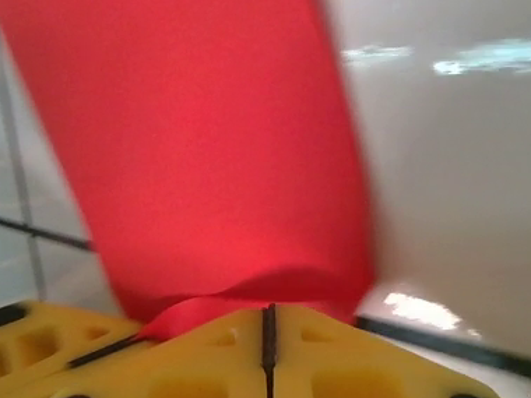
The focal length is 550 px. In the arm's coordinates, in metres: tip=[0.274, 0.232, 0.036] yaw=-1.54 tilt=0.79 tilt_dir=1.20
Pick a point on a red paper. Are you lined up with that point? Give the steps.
Red paper: at (157, 13)
Going straight down, the gripper lands at: (340, 295)
Offset right in the image ≈ -0.045 m
Offset up in the image ≈ 0.055 m
Image right, in the arm's axes = (cos(yaw), sin(yaw)) = (cos(-1.54), sin(-1.54)) = (0.031, -1.000)
Image up, in the arm's axes = (-sin(yaw), cos(yaw)) = (1.000, 0.031)
Move = offset right * image right + offset up * image up = -0.045 * (0.031, -1.000) + 0.055 * (1.000, 0.031) = (0.054, 0.047) m
Goal = tip + move = (0.274, 0.232) + (0.054, 0.047) = (0.328, 0.279) m
Length of the move = sqrt(0.054^2 + 0.047^2) = 0.072 m
Lined up (within 0.02 m)? 0.072 >= 0.02, so no
